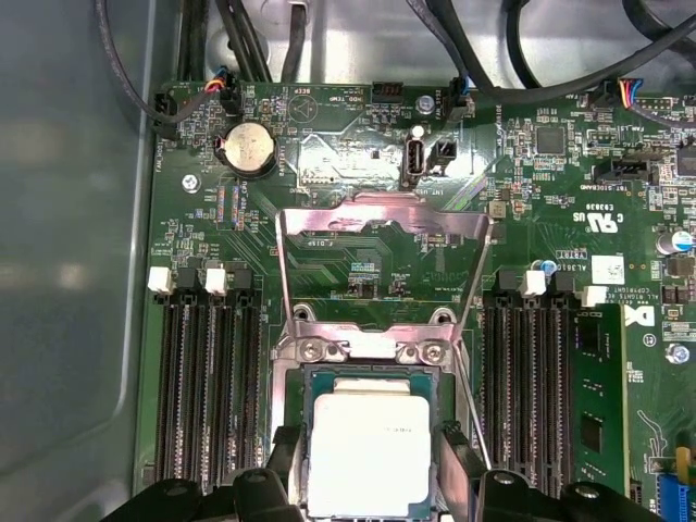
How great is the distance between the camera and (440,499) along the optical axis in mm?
159

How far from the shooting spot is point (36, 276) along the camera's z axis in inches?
4.50

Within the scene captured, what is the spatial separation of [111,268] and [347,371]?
3.65 inches

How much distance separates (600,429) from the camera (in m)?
0.14

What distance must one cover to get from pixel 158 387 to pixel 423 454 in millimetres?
103

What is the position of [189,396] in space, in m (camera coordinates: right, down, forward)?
(-0.060, 0.050, 0.164)

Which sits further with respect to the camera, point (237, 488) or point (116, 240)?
point (116, 240)

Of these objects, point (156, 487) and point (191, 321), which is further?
point (191, 321)

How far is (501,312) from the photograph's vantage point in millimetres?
167

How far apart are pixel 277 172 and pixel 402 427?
110mm

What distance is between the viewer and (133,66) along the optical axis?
162mm

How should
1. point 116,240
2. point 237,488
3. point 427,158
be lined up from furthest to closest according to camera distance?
point 427,158 > point 116,240 > point 237,488

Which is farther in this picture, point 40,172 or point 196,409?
point 196,409

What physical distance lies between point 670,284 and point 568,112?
0.266 feet

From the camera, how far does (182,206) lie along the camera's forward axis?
17.4 cm

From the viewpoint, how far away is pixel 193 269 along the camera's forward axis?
0.15 meters

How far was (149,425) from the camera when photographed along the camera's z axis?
0.16 metres

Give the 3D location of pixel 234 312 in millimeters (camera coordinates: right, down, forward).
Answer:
(-43, 18, 167)

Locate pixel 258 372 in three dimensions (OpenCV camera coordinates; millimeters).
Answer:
(-34, 41, 166)

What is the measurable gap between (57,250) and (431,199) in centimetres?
13.0

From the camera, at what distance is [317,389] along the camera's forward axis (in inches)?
6.33

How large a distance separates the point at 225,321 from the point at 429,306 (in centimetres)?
7.9

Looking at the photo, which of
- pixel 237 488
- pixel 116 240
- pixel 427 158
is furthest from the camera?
pixel 427 158
